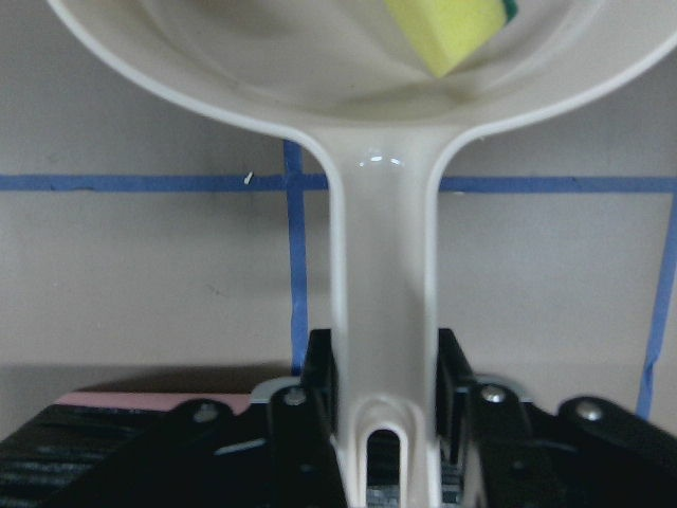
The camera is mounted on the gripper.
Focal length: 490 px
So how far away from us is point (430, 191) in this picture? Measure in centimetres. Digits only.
14.4
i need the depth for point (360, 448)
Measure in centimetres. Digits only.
14.7
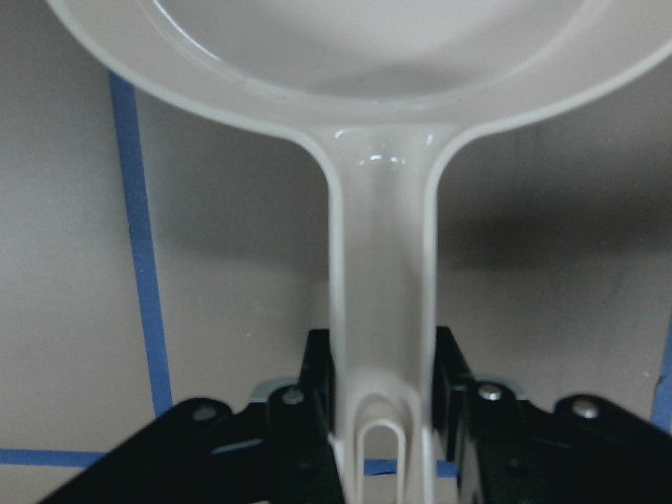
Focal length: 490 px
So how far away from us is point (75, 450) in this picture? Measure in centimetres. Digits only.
23.3
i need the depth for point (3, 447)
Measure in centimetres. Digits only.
23.6
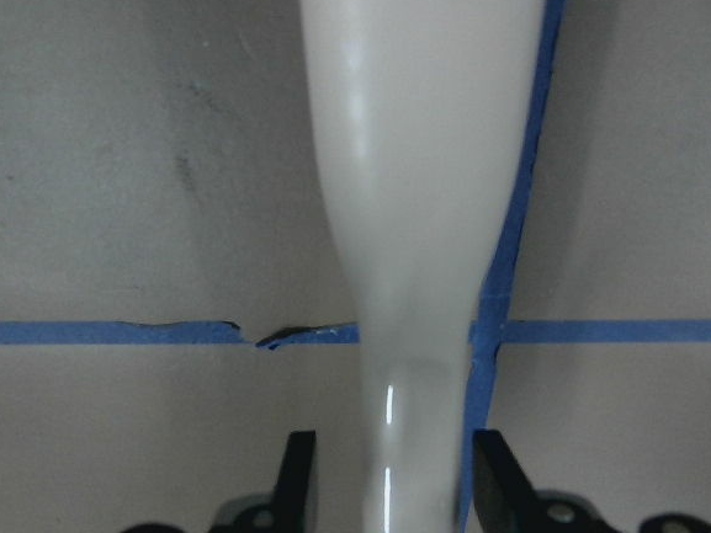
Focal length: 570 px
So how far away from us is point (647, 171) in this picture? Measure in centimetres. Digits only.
16.0
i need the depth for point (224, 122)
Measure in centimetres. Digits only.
15.1
